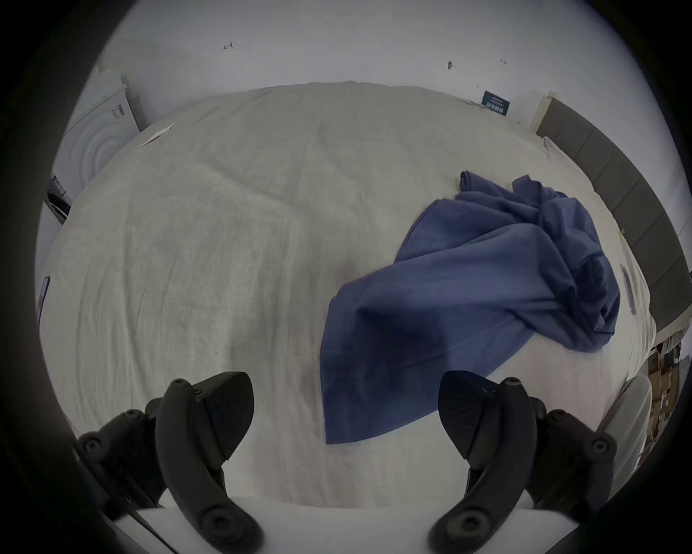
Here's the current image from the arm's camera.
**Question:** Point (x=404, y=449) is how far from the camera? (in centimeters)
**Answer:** Approx. 9.8 centimeters.

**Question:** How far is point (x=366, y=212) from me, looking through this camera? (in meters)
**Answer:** Approx. 0.184 meters.

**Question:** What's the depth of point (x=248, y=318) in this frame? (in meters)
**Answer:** Approx. 0.133 meters.

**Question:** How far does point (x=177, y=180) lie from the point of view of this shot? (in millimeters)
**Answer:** Approx. 205 millimeters.

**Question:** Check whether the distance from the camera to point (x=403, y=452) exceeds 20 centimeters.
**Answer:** No.

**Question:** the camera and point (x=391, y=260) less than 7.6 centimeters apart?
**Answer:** No.

